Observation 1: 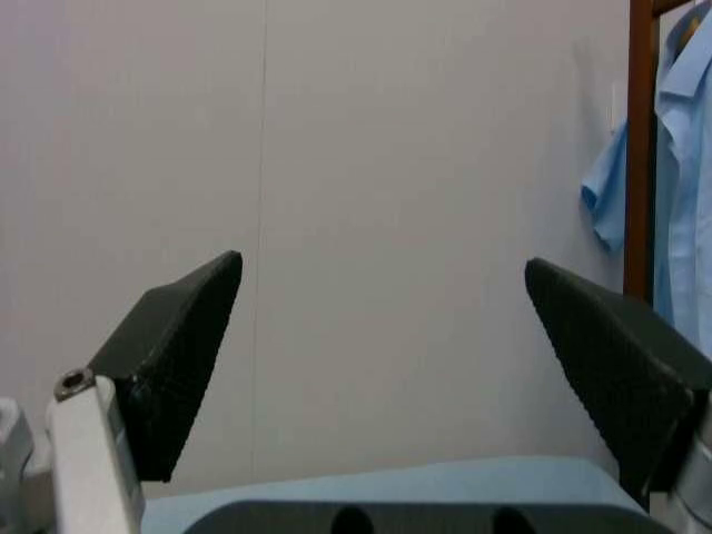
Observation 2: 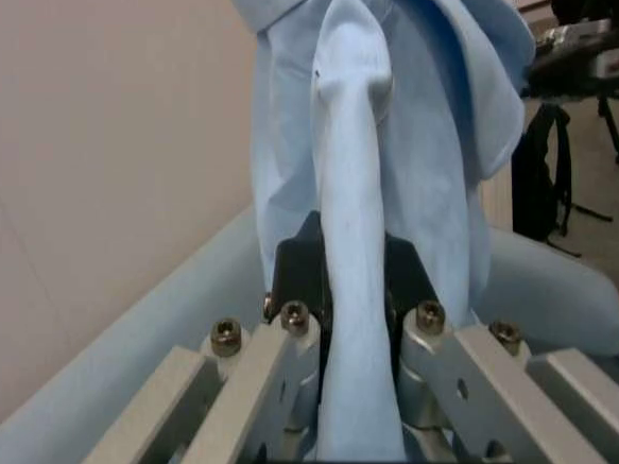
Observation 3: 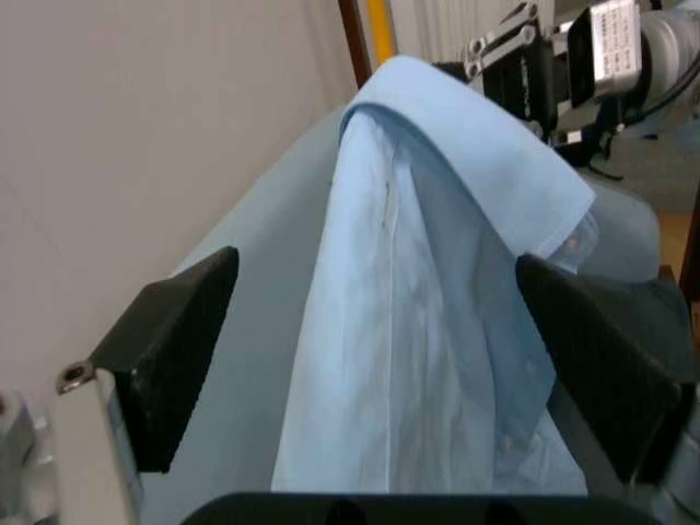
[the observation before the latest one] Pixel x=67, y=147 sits 55 cm from the camera.
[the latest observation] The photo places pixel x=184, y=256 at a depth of 69 cm.
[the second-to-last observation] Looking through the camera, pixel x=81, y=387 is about 49 cm away.
